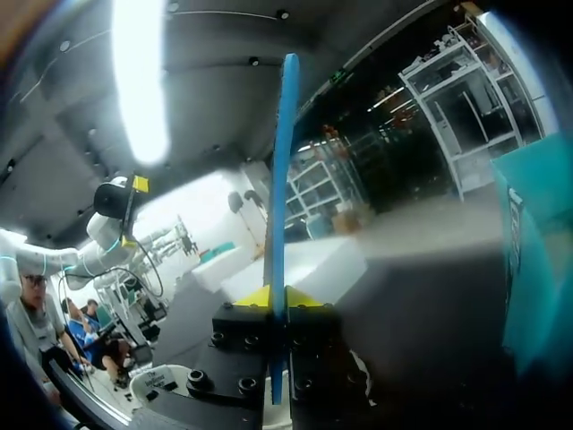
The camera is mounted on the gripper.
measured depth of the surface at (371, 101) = 2.82 m
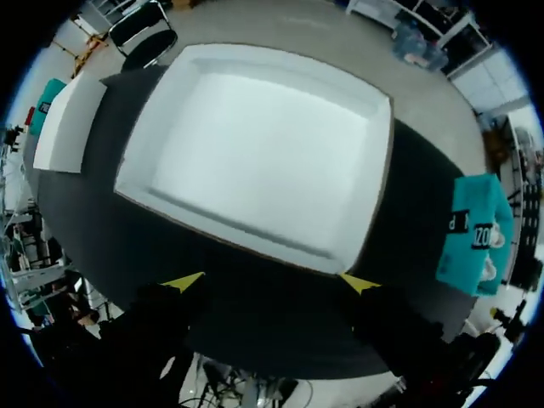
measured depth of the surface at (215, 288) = 0.31 m
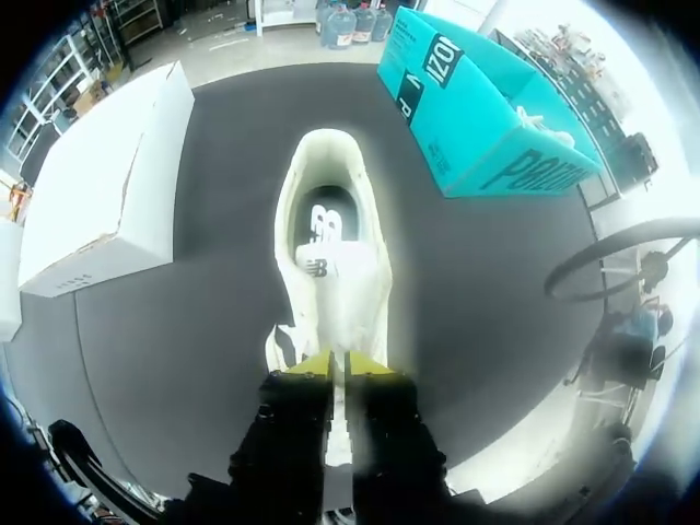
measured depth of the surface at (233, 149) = 0.25 m
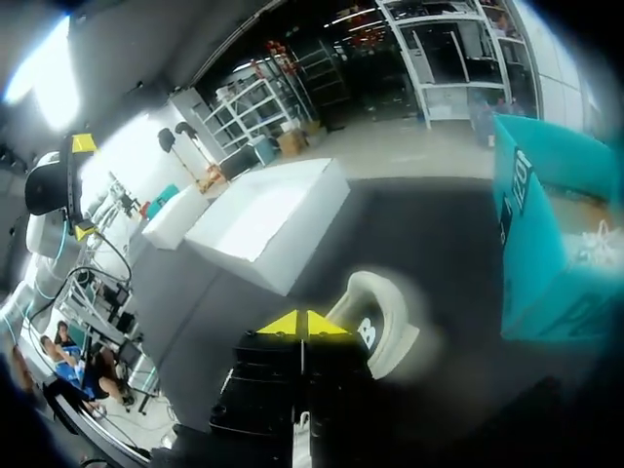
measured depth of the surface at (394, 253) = 0.31 m
